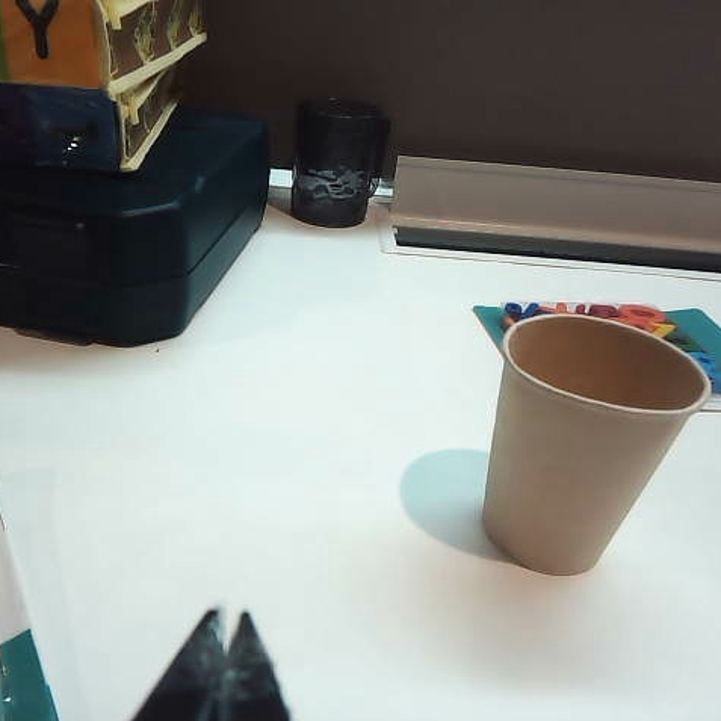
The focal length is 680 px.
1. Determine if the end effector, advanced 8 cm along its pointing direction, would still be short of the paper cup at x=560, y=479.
yes
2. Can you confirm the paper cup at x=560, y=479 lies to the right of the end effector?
yes
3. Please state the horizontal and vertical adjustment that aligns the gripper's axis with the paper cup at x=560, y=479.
right by 11.2 cm and down by 8.9 cm
